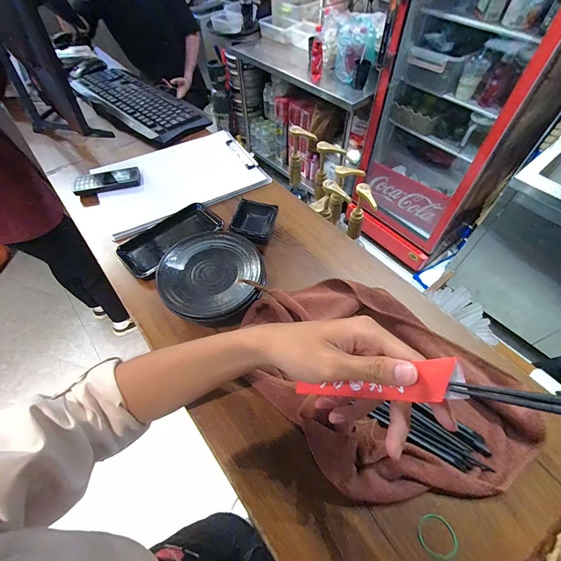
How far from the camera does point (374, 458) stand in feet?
0.980

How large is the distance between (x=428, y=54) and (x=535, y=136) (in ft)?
2.166

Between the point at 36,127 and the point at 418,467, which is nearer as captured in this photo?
the point at 418,467

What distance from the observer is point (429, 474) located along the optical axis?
29.6cm

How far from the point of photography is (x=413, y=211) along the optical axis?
5.497 feet

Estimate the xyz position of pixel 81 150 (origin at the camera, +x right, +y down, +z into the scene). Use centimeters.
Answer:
(-44.2, -28.8, 65.6)

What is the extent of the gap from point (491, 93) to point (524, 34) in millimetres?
192

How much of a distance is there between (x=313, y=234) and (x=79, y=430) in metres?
0.404

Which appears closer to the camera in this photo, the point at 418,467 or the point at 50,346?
the point at 418,467

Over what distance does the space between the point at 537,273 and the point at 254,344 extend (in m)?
1.526

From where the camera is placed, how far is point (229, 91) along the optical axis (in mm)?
2286

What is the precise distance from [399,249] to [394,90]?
83.5 cm

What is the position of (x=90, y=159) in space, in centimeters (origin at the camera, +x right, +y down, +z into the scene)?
(-41.5, -26.5, 64.7)

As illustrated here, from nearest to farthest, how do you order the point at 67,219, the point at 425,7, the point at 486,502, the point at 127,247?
the point at 486,502 < the point at 127,247 < the point at 67,219 < the point at 425,7

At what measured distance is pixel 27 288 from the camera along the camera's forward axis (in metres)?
1.828

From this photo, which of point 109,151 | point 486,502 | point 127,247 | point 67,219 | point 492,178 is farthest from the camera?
point 492,178

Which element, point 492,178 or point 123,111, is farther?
point 492,178

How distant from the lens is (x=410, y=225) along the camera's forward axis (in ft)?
5.655

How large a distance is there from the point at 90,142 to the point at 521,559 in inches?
37.72

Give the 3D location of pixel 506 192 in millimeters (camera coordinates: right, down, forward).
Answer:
(906, -354, 1186)

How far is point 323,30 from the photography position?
4.936 ft

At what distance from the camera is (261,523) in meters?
0.288

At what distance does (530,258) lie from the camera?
127.2 cm
